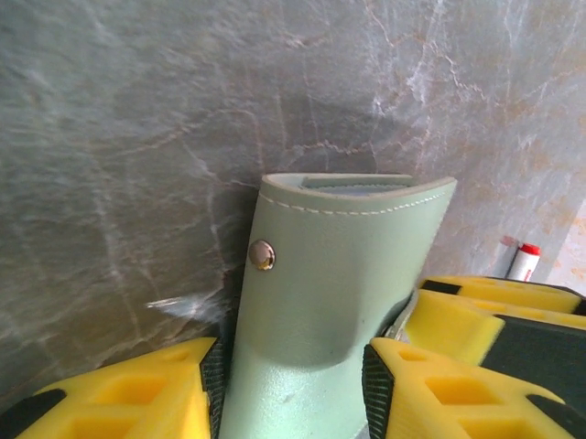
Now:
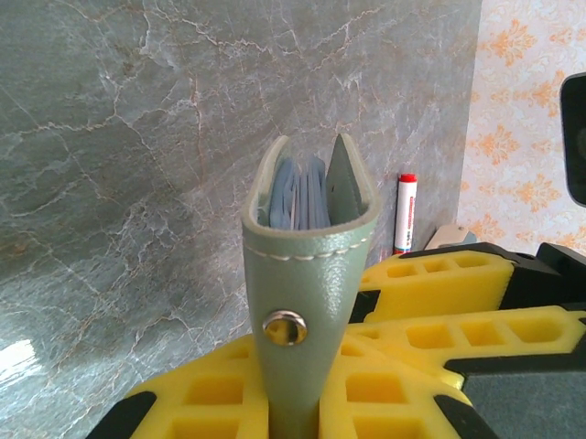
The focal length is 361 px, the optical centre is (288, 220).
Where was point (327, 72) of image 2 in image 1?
[514, 129]
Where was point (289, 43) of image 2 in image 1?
[502, 95]
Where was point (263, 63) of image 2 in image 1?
[478, 111]
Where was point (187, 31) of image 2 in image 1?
[444, 68]
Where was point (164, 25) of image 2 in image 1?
[432, 58]
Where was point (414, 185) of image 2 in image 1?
[535, 258]
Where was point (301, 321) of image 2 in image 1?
moved
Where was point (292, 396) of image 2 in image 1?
moved
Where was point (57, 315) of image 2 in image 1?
hidden
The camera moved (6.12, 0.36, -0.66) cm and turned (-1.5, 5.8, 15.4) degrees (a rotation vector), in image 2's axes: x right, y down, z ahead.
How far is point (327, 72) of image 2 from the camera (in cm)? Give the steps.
Same point in image 1: (514, 129)
Lens distortion: small
Without the rotation = (514, 129) rotated by (1.5, -5.8, -15.4) degrees = (437, 74)
Disparity in x = 437 - 327 = 110 px
Pixels from centre = 437 - 288 = 149 px
Depth = (focal length × move right - pixels from centre × move ahead) / disparity = (361 × 6.12 - 149 × (-0.66)) / 110 = (2209.32 - (-98.34)) / 110 = 2307.66 / 110 = 21.0 cm
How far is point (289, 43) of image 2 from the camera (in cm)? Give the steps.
Same point in image 1: (502, 95)
Lens distortion: small
Without the rotation = (502, 95) rotated by (1.5, -5.8, -15.4) degrees = (418, 45)
Disparity in x = 418 - 289 = 129 px
Pixels from centre = 418 - 288 = 130 px
Depth = (focal length × move right - pixels from centre × move ahead) / disparity = (361 × 6.12 - 130 × (-0.66)) / 129 = (2209.32 - (-85.8)) / 129 = 2295.12 / 129 = 17.8 cm
